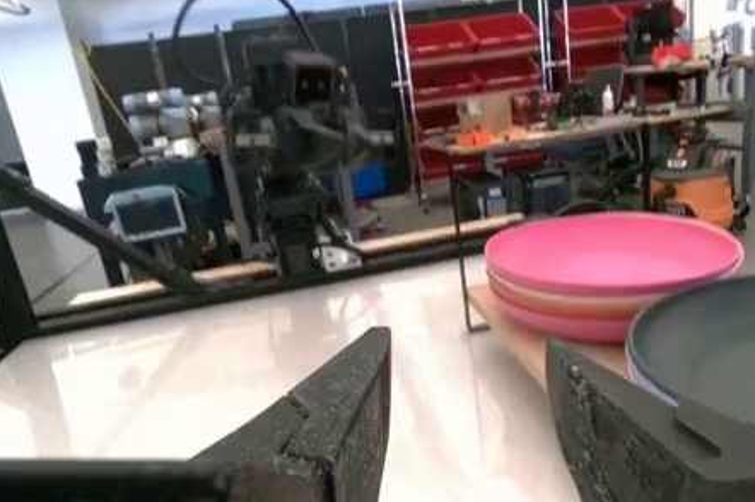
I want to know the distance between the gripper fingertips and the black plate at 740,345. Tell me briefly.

About 292 millimetres from the black plate at 740,345.

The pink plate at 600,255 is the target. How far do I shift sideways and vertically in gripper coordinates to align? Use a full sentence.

Move the gripper 160 millimetres to the right and 118 millimetres down.

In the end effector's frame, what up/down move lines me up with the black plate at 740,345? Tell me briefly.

It's 112 millimetres down.

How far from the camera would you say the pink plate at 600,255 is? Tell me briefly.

The camera is 488 millimetres from the pink plate at 600,255.

